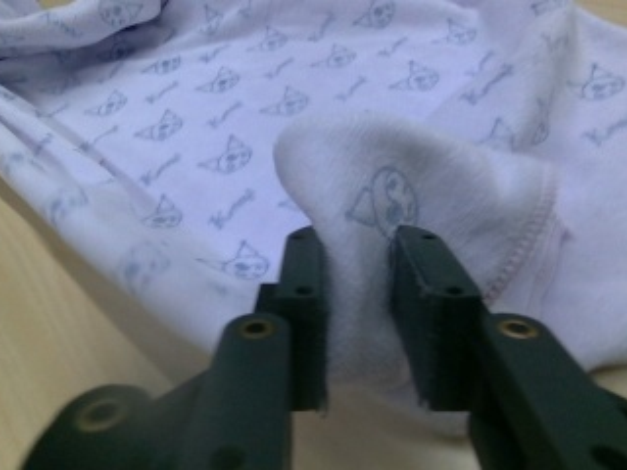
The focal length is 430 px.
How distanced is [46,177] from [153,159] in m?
0.054

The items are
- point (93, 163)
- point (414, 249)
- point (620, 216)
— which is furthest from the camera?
point (93, 163)

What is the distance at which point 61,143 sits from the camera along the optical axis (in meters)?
0.236

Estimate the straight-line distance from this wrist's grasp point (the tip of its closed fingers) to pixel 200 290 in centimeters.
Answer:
5.2

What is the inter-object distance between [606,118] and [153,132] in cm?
23.5

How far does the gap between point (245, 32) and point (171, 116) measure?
8.9 centimetres

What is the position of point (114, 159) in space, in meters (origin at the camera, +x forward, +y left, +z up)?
(0.246, 0.114, 0.043)

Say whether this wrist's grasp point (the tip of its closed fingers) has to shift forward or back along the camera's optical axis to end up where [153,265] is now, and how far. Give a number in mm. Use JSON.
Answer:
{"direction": "forward", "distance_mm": 32}

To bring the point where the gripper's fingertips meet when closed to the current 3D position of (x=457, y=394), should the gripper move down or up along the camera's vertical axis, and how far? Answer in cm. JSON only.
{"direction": "down", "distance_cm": 2.2}

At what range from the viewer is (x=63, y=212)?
0.180 metres

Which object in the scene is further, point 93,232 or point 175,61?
point 175,61

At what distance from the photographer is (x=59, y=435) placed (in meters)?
0.053

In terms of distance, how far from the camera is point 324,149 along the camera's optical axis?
4.16 inches

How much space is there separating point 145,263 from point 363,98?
0.149 meters

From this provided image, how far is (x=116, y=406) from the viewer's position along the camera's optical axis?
5.7 centimetres

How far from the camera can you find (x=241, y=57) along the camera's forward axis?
0.931 ft

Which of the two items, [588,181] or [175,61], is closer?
[588,181]

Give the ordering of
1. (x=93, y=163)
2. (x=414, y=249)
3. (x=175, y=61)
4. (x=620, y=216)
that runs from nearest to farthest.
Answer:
(x=414, y=249) → (x=620, y=216) → (x=93, y=163) → (x=175, y=61)

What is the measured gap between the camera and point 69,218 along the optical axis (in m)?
0.177

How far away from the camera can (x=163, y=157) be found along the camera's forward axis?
0.782 feet

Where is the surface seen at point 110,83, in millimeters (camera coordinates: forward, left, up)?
(301, 142, 107)

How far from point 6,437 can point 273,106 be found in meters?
0.200

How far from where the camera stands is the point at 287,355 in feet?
0.203

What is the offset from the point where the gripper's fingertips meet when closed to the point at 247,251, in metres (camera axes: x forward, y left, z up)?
(0.075, 0.040, -0.001)

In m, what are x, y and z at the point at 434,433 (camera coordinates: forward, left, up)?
(0.145, -0.041, -0.068)

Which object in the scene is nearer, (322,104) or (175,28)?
(322,104)

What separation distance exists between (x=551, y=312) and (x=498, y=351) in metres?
0.091
